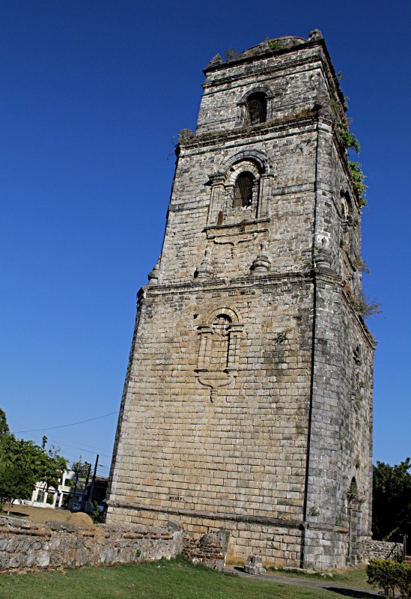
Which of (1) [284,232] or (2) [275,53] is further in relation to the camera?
(2) [275,53]

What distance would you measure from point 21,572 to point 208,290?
32.8 feet

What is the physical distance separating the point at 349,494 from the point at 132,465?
19.8 feet

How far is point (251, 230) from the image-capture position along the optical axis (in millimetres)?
16484

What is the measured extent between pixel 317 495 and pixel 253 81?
15.0 metres

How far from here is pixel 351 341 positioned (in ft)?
52.9

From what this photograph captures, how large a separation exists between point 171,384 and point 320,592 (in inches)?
282

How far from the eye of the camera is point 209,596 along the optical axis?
749 cm

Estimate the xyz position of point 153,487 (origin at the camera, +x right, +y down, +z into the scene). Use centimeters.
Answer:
(-140, 508, 1408)

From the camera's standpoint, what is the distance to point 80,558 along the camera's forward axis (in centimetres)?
838

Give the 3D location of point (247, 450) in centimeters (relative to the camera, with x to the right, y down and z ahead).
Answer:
(108, 388, 1335)

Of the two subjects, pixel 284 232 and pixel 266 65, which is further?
pixel 266 65

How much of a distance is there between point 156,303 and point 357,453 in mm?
7779

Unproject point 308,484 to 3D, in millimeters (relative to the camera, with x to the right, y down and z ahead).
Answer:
(2469, 4428, 12414)

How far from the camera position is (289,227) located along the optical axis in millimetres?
16031

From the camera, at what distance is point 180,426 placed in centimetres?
1445

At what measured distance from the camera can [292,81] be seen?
62.5 ft

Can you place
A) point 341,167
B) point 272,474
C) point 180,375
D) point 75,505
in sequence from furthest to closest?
point 75,505, point 341,167, point 180,375, point 272,474

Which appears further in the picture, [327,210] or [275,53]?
[275,53]

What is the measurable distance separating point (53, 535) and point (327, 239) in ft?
36.8

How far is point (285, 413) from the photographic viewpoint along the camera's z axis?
13359 mm

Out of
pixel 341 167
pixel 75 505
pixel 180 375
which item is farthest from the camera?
pixel 75 505

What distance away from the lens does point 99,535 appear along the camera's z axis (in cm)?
879
